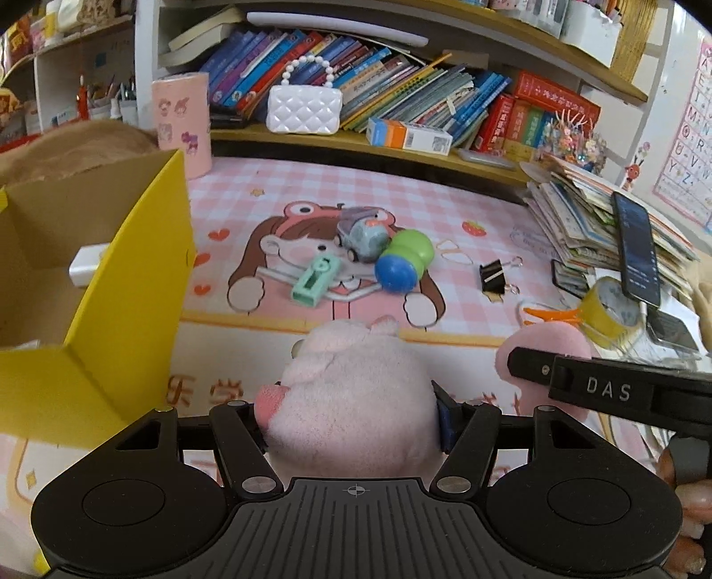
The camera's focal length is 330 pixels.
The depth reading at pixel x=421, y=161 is 526 mm.
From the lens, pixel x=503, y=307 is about 328 mm away.
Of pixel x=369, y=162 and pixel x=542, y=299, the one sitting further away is pixel x=369, y=162.
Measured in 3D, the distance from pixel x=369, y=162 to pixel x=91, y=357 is 533 mm.
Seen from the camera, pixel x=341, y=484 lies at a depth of 61 mm.
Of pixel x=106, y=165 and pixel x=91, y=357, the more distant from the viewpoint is pixel x=106, y=165.
